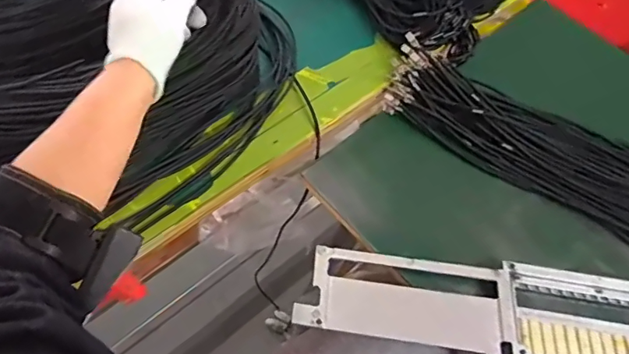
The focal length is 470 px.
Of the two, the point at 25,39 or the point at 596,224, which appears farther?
the point at 596,224

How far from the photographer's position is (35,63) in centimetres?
54.0

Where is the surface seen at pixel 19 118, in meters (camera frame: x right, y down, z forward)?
(-0.304, -0.060, 0.447)

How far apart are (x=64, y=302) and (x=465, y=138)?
1.622 ft

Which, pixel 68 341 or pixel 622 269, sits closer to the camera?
pixel 68 341

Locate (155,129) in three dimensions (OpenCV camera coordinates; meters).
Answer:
(-0.179, -0.053, 0.511)

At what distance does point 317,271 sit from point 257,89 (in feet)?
0.781

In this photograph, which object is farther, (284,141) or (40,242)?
(284,141)

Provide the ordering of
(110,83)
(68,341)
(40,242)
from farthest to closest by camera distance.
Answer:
(110,83), (40,242), (68,341)

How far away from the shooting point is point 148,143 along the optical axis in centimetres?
51.0

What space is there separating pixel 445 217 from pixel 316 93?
0.216m

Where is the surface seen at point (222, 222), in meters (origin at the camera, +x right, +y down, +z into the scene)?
(-0.174, 0.085, 0.866)

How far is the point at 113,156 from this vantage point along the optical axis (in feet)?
1.226

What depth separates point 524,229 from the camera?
58.3cm

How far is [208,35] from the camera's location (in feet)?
1.619

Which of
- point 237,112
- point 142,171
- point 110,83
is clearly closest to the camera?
point 110,83

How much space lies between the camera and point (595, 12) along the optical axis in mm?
1346

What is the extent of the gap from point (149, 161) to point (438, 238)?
340mm

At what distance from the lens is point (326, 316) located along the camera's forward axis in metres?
0.491

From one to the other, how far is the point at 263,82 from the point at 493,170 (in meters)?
0.300

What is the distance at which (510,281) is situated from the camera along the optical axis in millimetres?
533

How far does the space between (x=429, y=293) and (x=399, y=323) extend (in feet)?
0.154

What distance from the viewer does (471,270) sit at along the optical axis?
0.536 meters
